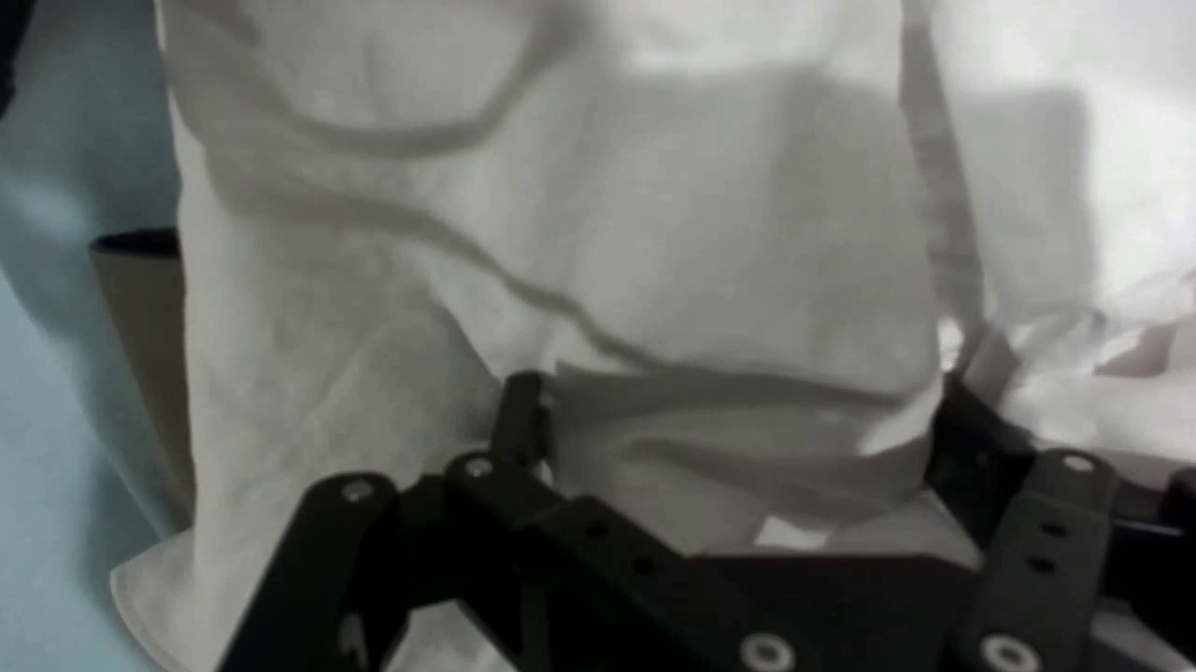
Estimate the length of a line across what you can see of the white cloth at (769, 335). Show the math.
True span ≈ 19.6 cm
Endpoints: (187, 335), (1125, 335)
Span in pixels = 1125 − 187 = 938 px
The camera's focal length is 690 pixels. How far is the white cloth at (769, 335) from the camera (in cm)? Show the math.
Distance = focal length × true span ÷ span in pixels = 690 × 19.6 ÷ 938 = 14.4 cm
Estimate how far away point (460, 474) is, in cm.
11.5
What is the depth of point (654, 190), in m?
0.135
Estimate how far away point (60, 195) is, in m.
0.168
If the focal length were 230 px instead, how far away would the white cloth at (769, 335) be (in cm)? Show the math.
Distance = focal length × true span ÷ span in pixels = 230 × 19.6 ÷ 938 = 4.8 cm
